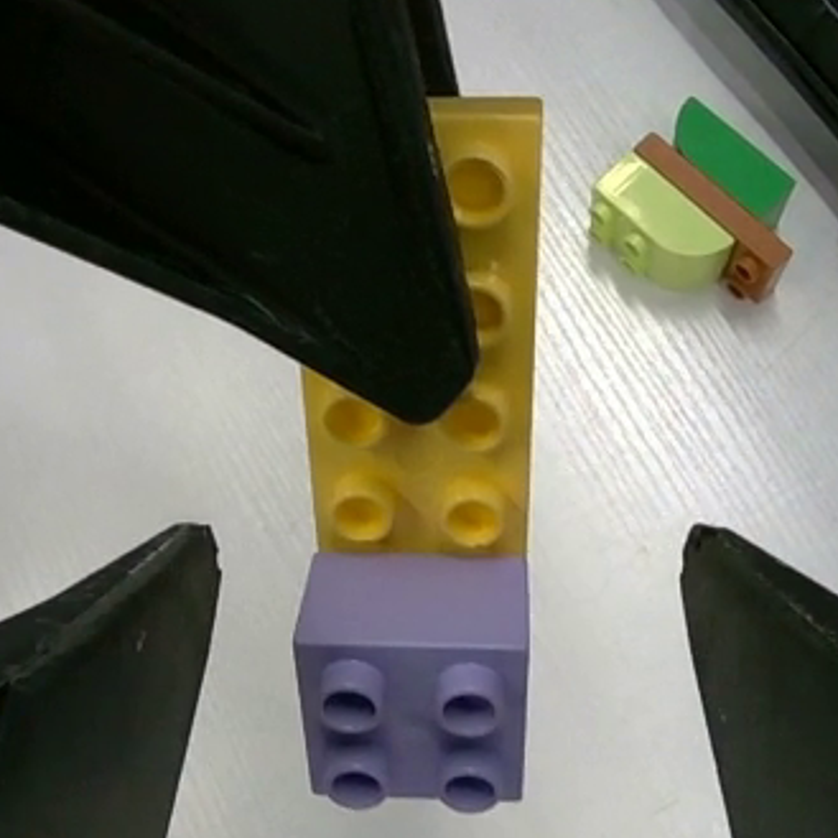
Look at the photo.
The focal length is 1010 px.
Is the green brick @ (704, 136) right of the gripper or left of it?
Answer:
right
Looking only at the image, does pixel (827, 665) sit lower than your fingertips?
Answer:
yes
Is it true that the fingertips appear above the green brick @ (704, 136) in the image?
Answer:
no
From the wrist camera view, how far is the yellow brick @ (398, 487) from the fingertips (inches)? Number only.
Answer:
0.6
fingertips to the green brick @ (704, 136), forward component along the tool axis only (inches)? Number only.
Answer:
8.2
